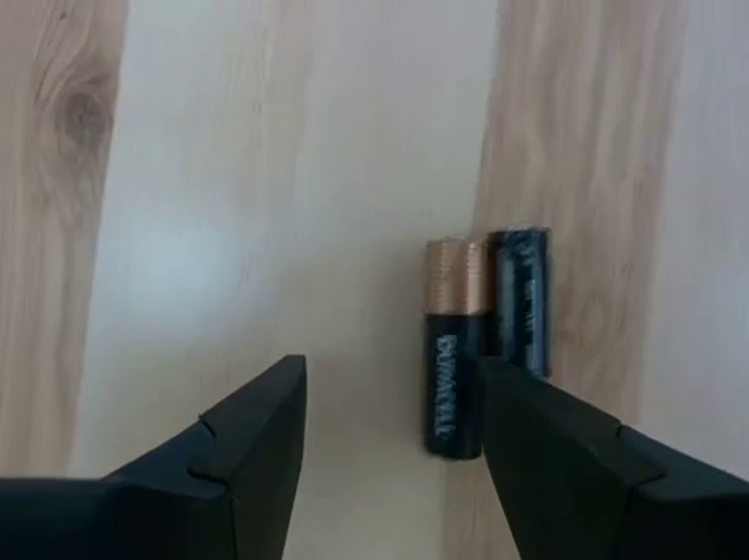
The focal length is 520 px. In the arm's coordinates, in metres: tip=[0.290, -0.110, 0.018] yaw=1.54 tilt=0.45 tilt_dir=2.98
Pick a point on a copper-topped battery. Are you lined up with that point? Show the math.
Copper-topped battery: at (453, 369)
Spot straight below the gripper: (386, 382)
Error right in the image ≈ 0.013 m
Error up in the image ≈ 0.003 m
Image right, in the arm's axes = (cos(yaw), sin(yaw)) = (cos(1.54), sin(1.54)) = (0.031, 1.000)
Image up, in the arm's axes = (-sin(yaw), cos(yaw)) = (-1.000, 0.031)
Move = error right * image right + error up * image up = 0.013 * (0.031, 1.000) + 0.003 * (-1.000, 0.031) = (-0.003, 0.013) m
Goal = tip + move = (0.290, -0.110) + (-0.003, 0.013) = (0.287, -0.097) m
Length of the move = sqrt((-0.003)^2 + 0.013^2) = 0.013 m
Lined up (within 0.02 m)? 0.013 < 0.02, so yes
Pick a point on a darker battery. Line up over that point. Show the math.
Darker battery: at (521, 303)
Spot straight below the gripper: (386, 382)
Error right in the image ≈ 0.027 m
Error up in the image ≈ 0.017 m
Image right, in the arm's axes = (cos(yaw), sin(yaw)) = (cos(1.54), sin(1.54)) = (0.031, 1.000)
Image up, in the arm's axes = (-sin(yaw), cos(yaw)) = (-1.000, 0.031)
Move = error right * image right + error up * image up = 0.027 * (0.031, 1.000) + 0.017 * (-1.000, 0.031) = (-0.016, 0.028) m
Goal = tip + move = (0.290, -0.110) + (-0.016, 0.028) = (0.274, -0.082) m
Length of the move = sqrt((-0.016)^2 + 0.028^2) = 0.032 m
Lined up to begin with (within 0.02 m)? 0.032 >= 0.02, so no
